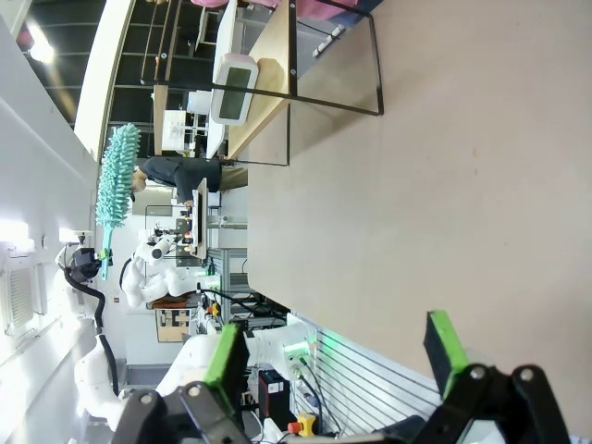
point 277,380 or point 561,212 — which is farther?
point 277,380

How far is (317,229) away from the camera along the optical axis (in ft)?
2.327

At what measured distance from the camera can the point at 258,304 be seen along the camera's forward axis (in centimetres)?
288.5

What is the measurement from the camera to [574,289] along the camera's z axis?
0.221 meters

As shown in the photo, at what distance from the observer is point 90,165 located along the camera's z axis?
496.0 centimetres

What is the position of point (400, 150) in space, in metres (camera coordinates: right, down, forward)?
(0.152, -0.115, 0.461)

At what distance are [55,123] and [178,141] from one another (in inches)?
82.89

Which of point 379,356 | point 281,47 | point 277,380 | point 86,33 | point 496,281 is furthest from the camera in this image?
point 86,33

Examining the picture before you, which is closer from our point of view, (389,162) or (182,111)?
(389,162)

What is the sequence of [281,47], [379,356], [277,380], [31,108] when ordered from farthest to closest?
[31,108] > [277,380] > [379,356] > [281,47]

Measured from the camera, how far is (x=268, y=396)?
2086mm

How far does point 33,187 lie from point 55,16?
4063 mm

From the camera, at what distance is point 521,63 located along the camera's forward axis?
0.262 metres

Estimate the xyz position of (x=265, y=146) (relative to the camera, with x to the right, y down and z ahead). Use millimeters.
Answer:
(-100, -264, 1046)

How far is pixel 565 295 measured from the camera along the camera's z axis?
9.05 inches

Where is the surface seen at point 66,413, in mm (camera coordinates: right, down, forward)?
(-2933, 2349, 2990)

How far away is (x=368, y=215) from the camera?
538 mm

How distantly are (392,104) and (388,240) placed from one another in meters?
0.211

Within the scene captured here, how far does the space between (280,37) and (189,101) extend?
486.3cm

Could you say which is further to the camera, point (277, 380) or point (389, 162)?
point (277, 380)

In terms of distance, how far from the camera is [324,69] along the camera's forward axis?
0.678m

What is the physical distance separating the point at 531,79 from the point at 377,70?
0.956 feet

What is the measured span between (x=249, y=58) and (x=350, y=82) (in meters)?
0.200
